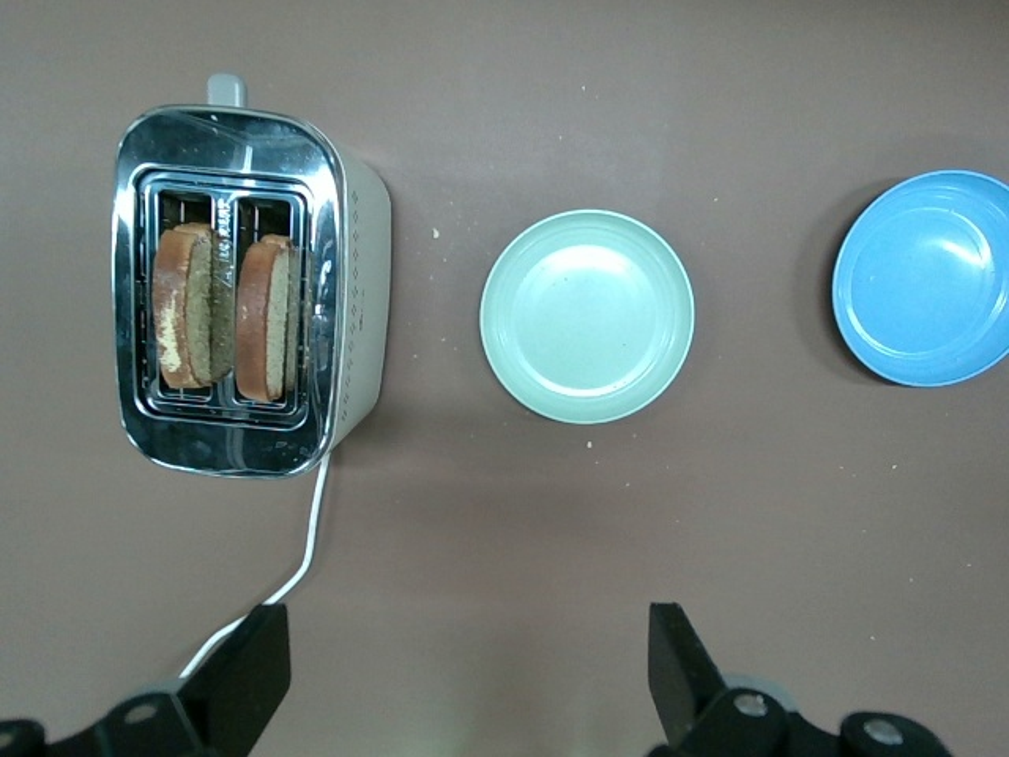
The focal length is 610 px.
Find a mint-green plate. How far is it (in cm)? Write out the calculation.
Location: (587, 316)
Opposite edges: (480, 316), (694, 316)
Size in the image = 694 - 480 = 214 px
True size: about 20.0 cm
Depth = focal length * true size / size in the image = 610 * 20.0 / 214 = 57.0 cm
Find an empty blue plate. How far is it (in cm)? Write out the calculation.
Location: (927, 278)
Opposite edges: (919, 175), (919, 387)
Size in the image = 387 - 175 = 212 px
True size: about 19.6 cm
Depth = focal length * true size / size in the image = 610 * 19.6 / 212 = 56.4 cm
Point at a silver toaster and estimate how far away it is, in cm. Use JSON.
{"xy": [355, 284], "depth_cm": 44.0}
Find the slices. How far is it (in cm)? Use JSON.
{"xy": [188, 306], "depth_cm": 36.9}
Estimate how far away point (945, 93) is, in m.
0.551
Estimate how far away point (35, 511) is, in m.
0.625
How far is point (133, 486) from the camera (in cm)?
62.0
